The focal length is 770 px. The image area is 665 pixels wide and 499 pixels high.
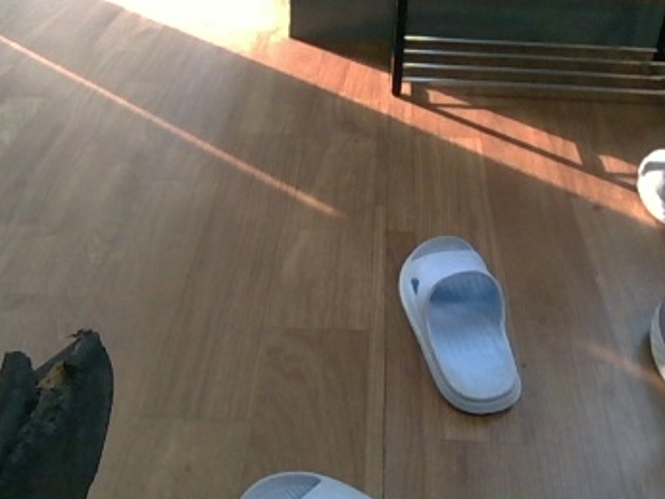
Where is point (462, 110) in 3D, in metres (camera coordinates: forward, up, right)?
(1.195, 0.220, 0.205)

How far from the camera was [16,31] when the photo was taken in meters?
1.452

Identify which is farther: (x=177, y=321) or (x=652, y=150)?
(x=652, y=150)

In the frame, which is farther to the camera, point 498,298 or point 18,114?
point 18,114

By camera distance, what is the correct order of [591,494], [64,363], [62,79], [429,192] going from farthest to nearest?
[62,79] → [429,192] → [591,494] → [64,363]

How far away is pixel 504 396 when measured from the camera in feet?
2.403

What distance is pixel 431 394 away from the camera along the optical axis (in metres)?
0.750

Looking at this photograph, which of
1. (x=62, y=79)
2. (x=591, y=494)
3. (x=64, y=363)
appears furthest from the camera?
(x=62, y=79)

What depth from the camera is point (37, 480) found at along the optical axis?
82 millimetres

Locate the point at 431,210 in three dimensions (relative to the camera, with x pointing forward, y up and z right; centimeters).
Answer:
(98.2, 5.1, 12.7)

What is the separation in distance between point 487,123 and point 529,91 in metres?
0.152

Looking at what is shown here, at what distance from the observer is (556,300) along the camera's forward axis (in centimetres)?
85.0

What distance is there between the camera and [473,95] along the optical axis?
1243 mm

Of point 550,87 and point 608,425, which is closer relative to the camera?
point 608,425

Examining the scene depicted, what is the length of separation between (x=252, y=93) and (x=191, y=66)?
0.515ft

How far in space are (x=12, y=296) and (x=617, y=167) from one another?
80.1 cm

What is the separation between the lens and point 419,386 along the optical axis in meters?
0.758

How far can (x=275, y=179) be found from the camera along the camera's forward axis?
1.039m

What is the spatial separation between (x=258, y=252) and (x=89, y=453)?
2.702 feet

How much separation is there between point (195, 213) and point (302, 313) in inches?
9.23

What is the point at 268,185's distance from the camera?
1.031m

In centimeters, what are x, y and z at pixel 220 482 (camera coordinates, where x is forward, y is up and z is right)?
(67.4, -20.0, -9.6)

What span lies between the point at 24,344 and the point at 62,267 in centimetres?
12.1
